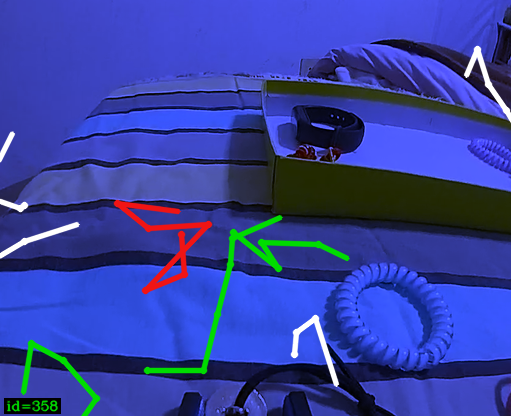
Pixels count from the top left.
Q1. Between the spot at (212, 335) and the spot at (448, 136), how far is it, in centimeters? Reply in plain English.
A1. The segment joining the spot at (448, 136) and the spot at (212, 335) has a length of 29.9 cm.

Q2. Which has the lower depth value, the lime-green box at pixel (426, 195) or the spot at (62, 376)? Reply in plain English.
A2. Looking at the lime-green box at pixel (426, 195) and the spot at (62, 376), the camera sits closer to the spot at (62, 376).

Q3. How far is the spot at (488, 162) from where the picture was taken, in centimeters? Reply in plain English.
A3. The distance from the camera to the spot at (488, 162) is 28.6 cm.

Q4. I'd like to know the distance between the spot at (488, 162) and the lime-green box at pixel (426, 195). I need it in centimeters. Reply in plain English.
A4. In the real scene, the spot at (488, 162) and the lime-green box at pixel (426, 195) are separated by 15.2 cm, point to point.

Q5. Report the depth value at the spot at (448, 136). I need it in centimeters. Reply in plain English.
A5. The spot at (448, 136) sits 32.3 cm from the camera.

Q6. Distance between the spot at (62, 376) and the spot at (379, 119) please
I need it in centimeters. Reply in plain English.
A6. A string stretched from the spot at (62, 376) to the spot at (379, 119) would measure 30.7 cm.

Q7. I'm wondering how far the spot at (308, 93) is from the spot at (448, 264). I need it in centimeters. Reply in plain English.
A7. A string stretched from the spot at (448, 264) to the spot at (308, 93) would measure 18.9 cm.

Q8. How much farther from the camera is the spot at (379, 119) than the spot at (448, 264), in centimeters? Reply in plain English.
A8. The depth of the spot at (379, 119) exceeds that of the spot at (448, 264) by 14.2 cm.

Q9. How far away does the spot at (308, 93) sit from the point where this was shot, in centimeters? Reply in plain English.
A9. Looking through the camera, the spot at (308, 93) is about 30.9 cm away.

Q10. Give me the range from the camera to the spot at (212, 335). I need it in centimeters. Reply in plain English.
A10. The camera is separated from the spot at (212, 335) by 13.6 cm.

